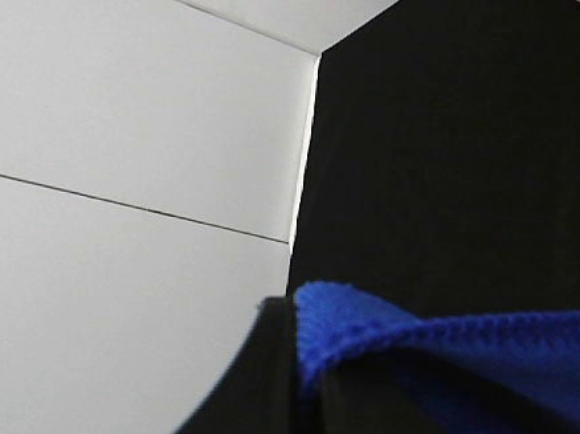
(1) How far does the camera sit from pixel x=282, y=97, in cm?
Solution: Approx. 126.1cm.
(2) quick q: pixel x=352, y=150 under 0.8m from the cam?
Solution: No.
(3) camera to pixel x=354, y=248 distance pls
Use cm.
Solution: Approx. 102.7cm.
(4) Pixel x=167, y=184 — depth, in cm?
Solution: Approx. 112.3cm.
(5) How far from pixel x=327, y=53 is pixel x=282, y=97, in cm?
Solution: Approx. 12.5cm.
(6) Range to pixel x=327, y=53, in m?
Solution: Approx. 1.267m.
